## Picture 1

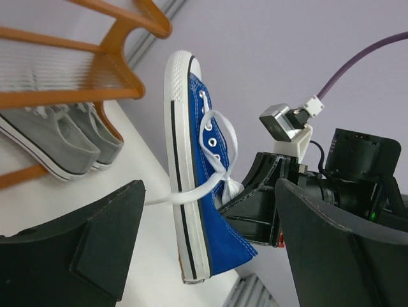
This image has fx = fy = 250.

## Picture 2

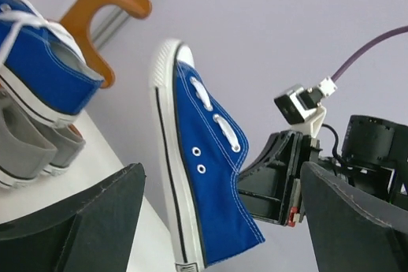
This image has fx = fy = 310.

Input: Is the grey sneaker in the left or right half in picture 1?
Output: left
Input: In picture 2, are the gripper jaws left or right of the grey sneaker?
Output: right
